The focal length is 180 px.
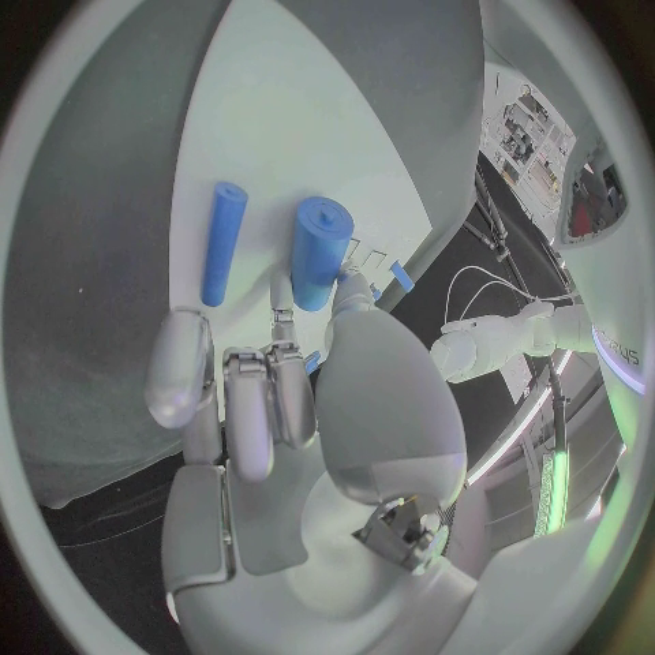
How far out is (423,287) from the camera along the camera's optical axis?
720 millimetres

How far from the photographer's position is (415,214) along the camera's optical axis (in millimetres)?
201

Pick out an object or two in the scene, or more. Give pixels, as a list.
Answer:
- thick blue peg (319, 251)

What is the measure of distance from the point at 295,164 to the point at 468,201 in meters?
0.569

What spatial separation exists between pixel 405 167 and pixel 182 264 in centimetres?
17.0

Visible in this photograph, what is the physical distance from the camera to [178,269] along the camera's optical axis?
2.84 inches

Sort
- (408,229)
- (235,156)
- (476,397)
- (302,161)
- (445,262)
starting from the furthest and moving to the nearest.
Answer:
(476,397) > (445,262) > (408,229) > (302,161) > (235,156)

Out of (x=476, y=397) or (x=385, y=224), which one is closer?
(x=385, y=224)

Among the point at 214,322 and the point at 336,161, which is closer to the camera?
the point at 336,161

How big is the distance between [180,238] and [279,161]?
5.2 cm

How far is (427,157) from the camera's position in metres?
0.128

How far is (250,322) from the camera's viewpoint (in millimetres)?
148

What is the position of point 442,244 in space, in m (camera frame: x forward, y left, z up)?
(0.516, -0.415, 0.225)

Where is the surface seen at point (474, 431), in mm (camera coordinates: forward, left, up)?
(795, -914, -498)

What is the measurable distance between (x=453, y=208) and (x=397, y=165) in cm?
31.7

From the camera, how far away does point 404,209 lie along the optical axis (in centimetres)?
17.3

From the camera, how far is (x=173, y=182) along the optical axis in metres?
0.049

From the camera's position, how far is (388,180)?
0.123m
